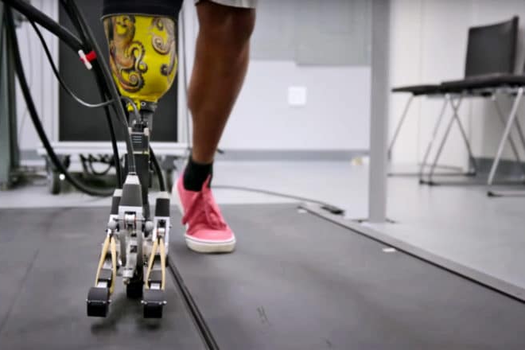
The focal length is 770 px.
Let me know the depth of the black office chair @ <478, 64>. Give it in feet. Answer in JSON.
Answer:
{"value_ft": 11.0}
What's the span of the black office chair @ <478, 64> along its longest direction, in feet? Answer in JSON.
Answer:
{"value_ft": 2.6}
how far the black office chair @ <478, 64> from the metal prosthetic foot @ <157, 262>
Give it in feet. Answer in JSON.
Answer:
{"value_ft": 8.3}
To pick up the black office chair @ <478, 64>, how wide is it across, in feet? Answer in JSON.
Answer:
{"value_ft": 1.6}
